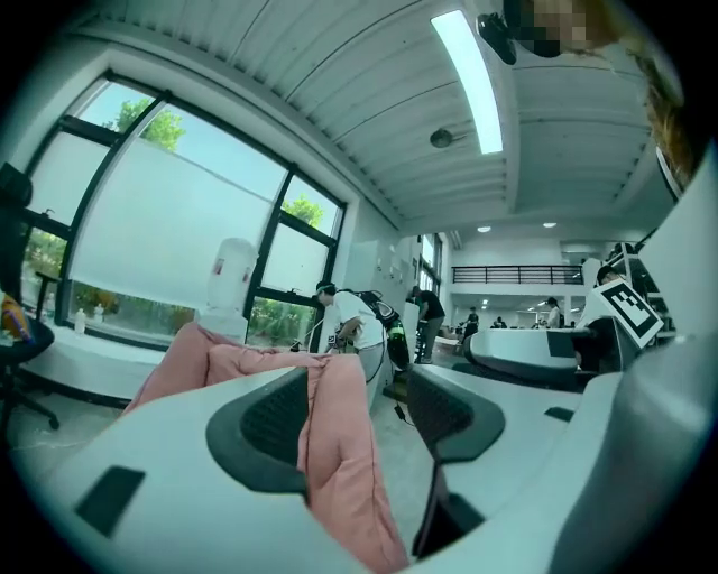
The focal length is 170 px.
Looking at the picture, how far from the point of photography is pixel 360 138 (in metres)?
1.700

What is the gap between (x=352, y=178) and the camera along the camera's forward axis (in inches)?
84.63

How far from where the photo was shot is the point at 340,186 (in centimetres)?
219.3

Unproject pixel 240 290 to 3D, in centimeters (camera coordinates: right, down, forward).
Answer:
(-80.4, 6.5, 103.5)

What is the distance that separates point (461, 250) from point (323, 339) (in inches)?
186.36

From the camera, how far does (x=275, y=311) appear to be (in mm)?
1818

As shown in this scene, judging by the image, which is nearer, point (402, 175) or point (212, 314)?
point (212, 314)

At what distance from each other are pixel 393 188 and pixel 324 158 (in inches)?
47.04

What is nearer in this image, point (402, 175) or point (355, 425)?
point (355, 425)

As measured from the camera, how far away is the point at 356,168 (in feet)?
6.997

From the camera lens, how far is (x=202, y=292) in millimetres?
1244

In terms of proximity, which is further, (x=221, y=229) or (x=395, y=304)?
(x=395, y=304)

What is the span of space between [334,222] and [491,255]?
14.782ft

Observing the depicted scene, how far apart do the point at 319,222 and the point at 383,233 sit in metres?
1.156

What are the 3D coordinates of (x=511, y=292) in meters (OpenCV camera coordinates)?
(4.088, 0.281, 3.630)

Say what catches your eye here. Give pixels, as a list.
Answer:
- pink cushion (336,448)

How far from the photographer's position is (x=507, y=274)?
3.744 m

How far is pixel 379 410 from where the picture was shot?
1.716m
